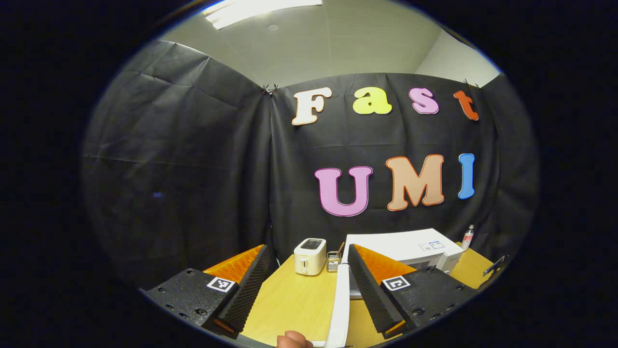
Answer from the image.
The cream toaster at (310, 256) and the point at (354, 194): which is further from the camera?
The point at (354, 194).
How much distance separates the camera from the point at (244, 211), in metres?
0.778 metres.
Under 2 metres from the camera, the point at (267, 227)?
Yes.
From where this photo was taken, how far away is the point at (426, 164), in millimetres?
628 millimetres.
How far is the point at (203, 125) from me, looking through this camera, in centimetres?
54.4 centimetres.
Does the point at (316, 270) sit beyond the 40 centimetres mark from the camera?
Yes.
